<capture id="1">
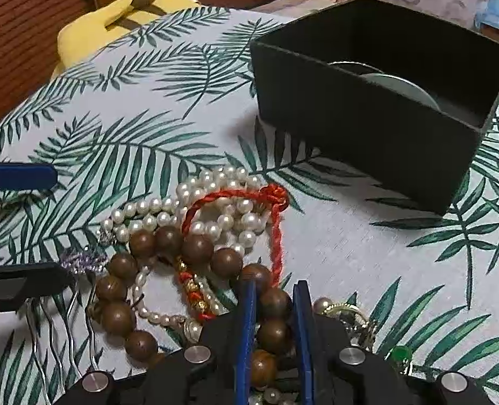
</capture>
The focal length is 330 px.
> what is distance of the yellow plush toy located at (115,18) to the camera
~23.1 in.
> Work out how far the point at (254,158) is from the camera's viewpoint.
~7.4 in.
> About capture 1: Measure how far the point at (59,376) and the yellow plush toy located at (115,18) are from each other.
~27.3 in.
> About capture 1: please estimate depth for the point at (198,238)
~5.4 in.
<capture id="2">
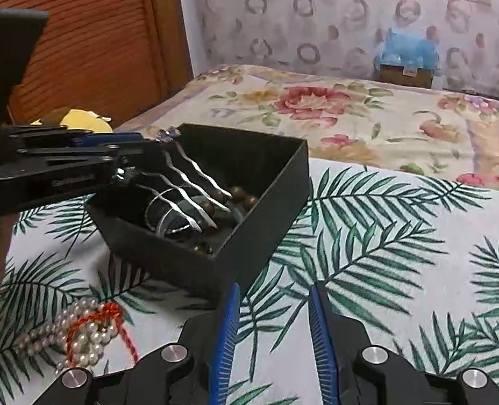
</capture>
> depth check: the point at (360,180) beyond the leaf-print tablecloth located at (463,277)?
Yes.
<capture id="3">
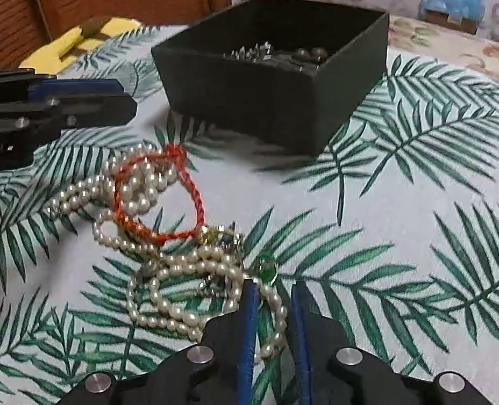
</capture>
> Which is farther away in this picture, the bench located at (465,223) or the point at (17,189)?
The point at (17,189).
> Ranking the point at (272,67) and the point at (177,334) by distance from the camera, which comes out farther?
The point at (272,67).
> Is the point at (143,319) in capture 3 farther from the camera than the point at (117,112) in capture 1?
No.
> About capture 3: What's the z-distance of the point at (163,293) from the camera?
~5.9 in.
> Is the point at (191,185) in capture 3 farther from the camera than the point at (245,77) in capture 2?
No.
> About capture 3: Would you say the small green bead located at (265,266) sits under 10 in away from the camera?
Yes.
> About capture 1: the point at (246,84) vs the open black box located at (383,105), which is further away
The point at (246,84).
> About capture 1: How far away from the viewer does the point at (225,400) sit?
~2.6 in.
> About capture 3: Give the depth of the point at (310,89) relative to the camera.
~6.1 in.
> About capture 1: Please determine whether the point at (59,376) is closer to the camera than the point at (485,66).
Yes.
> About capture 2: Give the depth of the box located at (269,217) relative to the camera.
~8.6 in.
